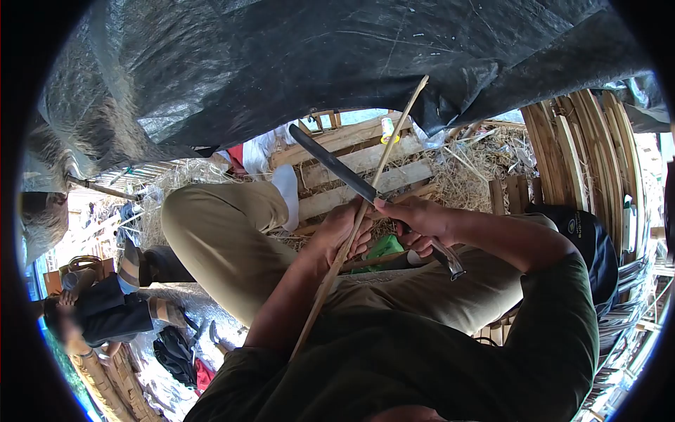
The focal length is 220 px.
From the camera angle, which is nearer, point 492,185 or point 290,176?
point 492,185

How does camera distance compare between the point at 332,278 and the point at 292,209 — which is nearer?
the point at 332,278

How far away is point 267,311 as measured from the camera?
0.331 metres

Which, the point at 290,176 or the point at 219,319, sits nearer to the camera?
the point at 219,319

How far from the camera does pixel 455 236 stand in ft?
1.027

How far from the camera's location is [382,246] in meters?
1.062

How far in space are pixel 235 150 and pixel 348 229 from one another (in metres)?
0.626

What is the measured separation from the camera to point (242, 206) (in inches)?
17.89

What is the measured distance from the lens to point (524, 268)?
27.7 centimetres

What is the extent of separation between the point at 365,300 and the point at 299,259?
0.182 m

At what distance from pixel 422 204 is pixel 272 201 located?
0.459 metres

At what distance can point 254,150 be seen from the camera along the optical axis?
2.482 ft

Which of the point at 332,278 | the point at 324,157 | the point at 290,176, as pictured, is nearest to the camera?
the point at 332,278

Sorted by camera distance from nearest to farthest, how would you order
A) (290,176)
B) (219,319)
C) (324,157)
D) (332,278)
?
(332,278) → (324,157) → (219,319) → (290,176)

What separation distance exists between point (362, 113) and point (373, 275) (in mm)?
1134

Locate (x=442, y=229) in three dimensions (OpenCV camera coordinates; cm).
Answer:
(13.7, 3.2, 30.7)

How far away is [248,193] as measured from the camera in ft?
1.631

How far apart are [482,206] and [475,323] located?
95.7 cm

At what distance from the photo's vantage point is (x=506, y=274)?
0.331m

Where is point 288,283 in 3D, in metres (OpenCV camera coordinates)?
(-0.105, 0.124, 0.334)

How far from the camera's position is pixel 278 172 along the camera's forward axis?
2.711ft

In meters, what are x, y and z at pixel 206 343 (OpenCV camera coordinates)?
(-0.545, 0.502, 0.552)

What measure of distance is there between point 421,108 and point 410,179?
0.325 metres
